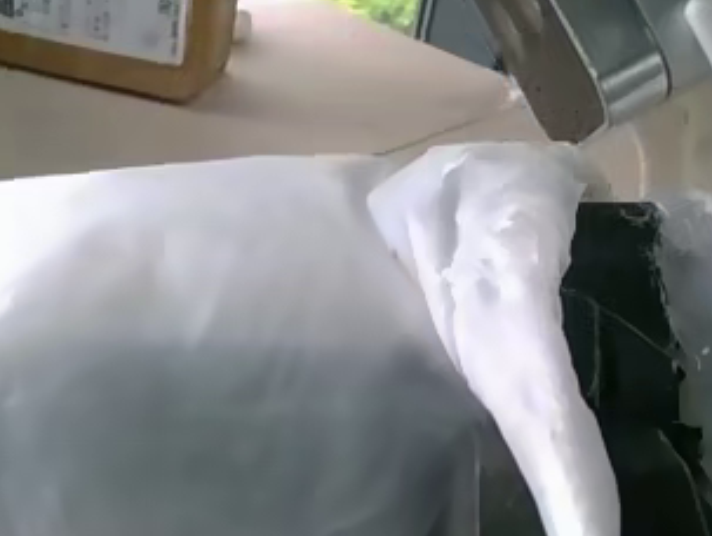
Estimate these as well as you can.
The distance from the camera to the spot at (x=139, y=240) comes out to 9.4 centimetres.
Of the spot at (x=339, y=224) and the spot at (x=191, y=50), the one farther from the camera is the spot at (x=191, y=50).
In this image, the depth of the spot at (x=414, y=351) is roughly 9.2 centimetres.
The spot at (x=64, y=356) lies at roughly 8.8 centimetres from the camera.
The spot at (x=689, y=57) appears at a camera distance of 10.2 centimetres.
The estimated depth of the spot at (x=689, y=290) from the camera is 9.6 centimetres.
